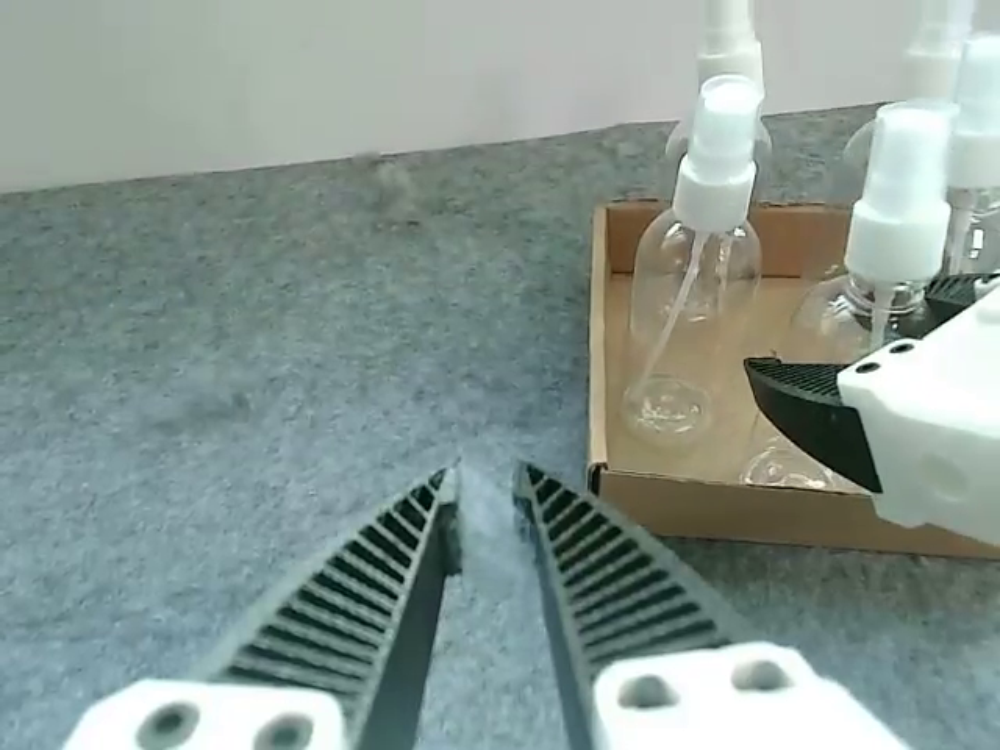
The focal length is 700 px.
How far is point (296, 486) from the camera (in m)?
0.278
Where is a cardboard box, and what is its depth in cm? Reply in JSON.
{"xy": [678, 492], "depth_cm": 23.1}
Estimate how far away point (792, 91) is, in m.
0.440
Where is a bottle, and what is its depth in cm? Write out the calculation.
Pixel: (696, 277)
Endpoints: (637, 249), (759, 269)
Size in the image = √((759 - 637)² + (269 - 249)²) = 124 px
True size ≈ 4.0 cm
Distance = focal length · true size / size in the image = 700 · 4.0 / 124 = 22.6 cm
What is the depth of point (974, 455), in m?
0.138
